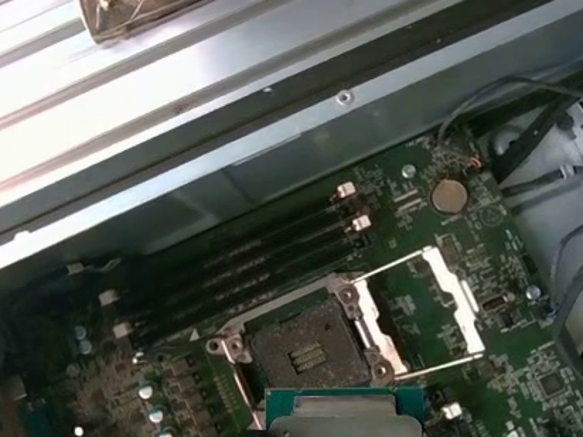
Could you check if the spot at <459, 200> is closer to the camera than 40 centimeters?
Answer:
yes
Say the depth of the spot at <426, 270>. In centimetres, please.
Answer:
32.4
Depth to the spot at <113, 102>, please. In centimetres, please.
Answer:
37.0
